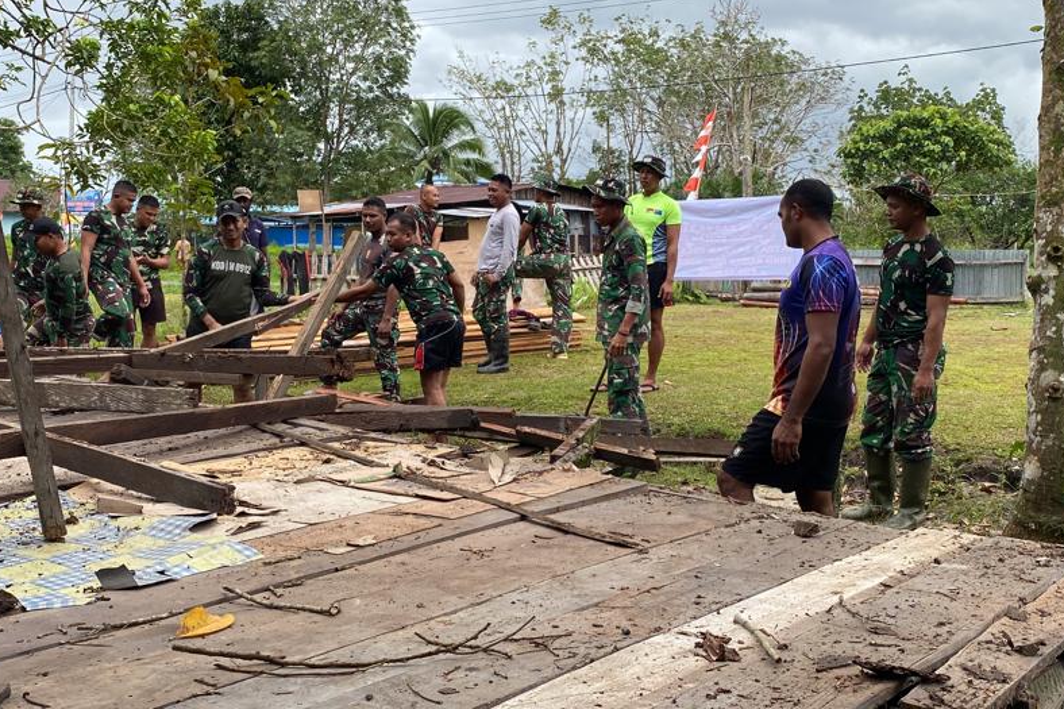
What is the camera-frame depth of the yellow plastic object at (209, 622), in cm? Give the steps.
Edges: (178, 625), (235, 618)
True size across the view ≈ 14.9 cm
Size in the image = √((235 - 178)² + (625 - 618)²) = 57 px
Focal length ≈ 1090 px
Distance = focal length × true size / size in the image = 1090 × 14.9 / 57 = 284.9 cm
